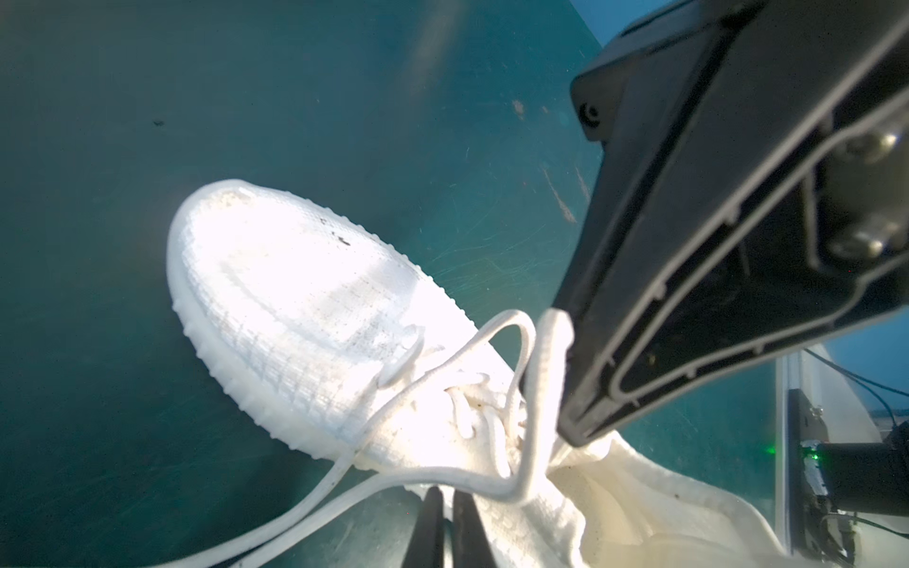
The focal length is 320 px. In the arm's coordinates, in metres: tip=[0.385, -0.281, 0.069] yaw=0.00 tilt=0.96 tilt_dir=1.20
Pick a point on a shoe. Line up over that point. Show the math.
Shoe: at (342, 350)
Spot straight below the gripper: (445, 494)
Gap right in the picture ≈ -0.031 m
Gap up in the picture ≈ 0.042 m
Picture right, in the arm's axes = (cos(yaw), sin(yaw)) = (cos(0.00), sin(0.00)) = (1.000, 0.000)
Picture up, in the arm's axes = (-sin(yaw), cos(yaw)) = (0.000, 1.000)
Move = gap right · picture right + gap up · picture up = -0.031 · (1.000, 0.000) + 0.042 · (0.000, 1.000) = (-0.031, 0.042) m
New position = tip + move = (0.385, -0.281) + (-0.031, 0.042) = (0.354, -0.239) m
Distance to move = √((-0.031)² + 0.042²) = 0.052 m
Already lined up (within 0.02 m)? 0.052 ≥ 0.02, so no
